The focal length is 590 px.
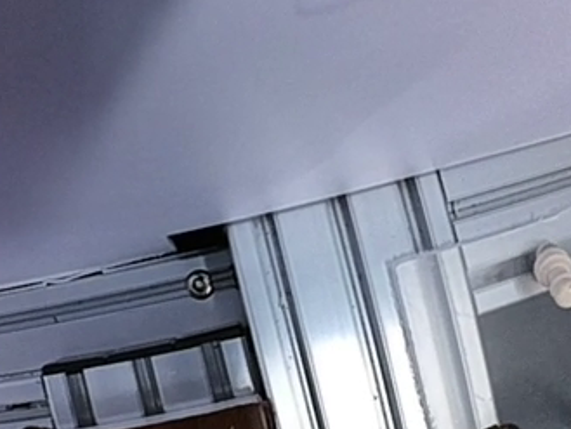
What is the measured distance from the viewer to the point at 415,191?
23.6 centimetres

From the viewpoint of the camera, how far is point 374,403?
0.222 metres

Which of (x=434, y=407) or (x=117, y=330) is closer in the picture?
(x=434, y=407)

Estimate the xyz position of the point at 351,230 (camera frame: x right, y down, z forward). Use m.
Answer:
(0.026, 0.006, 0.231)

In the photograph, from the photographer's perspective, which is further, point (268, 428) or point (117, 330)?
point (117, 330)

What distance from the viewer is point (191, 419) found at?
0.713 ft

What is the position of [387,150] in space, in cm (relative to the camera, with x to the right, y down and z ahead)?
(3.3, -2.1, 18.9)

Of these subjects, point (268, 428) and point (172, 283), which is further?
point (172, 283)

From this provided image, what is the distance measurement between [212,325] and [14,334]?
0.310ft

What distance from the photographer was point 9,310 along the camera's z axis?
0.841ft

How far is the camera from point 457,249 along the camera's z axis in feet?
0.760

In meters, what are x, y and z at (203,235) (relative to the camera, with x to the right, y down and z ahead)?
(-0.034, 0.009, 0.248)

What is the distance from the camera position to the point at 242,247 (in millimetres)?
226

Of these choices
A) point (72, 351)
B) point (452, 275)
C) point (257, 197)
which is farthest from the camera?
point (72, 351)

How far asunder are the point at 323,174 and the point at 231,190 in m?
0.032

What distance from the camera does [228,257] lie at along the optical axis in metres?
0.270

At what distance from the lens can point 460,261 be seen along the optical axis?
0.231 meters

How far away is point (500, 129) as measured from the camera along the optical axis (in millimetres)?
202

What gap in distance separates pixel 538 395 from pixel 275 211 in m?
0.137

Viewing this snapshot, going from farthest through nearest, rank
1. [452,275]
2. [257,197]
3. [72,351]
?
[72,351] → [452,275] → [257,197]

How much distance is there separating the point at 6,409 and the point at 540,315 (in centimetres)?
23.2

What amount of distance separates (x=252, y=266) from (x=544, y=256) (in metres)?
0.117

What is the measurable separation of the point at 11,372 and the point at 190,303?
91mm
